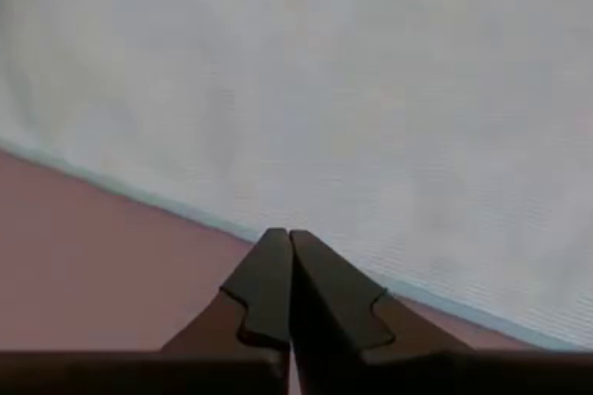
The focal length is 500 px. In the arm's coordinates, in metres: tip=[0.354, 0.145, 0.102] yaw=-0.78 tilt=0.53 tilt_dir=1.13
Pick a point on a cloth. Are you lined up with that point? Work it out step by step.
Cloth: at (403, 70)
Where the gripper would land: (312, 242)
Gap right in the image ~ 0.044 m
Gap up in the image ~ 0.083 m
Image right, in the arm's axes = (cos(yaw), sin(yaw)) = (cos(-0.78), sin(-0.78)) = (0.711, -0.703)
Image up, in the arm's axes = (-sin(yaw), cos(yaw)) = (0.703, 0.711)
Move = gap right * image right + gap up * image up = 0.044 * (0.711, -0.703) + 0.083 * (0.703, 0.711) = (0.090, 0.028) m
Target = tip + move = (0.354, 0.145) + (0.090, 0.028) = (0.444, 0.173) m
Length of the move = sqrt(0.090**2 + 0.028**2) = 0.094 m
Lined up (within 0.02 m)? 0.094 >= 0.02, so no
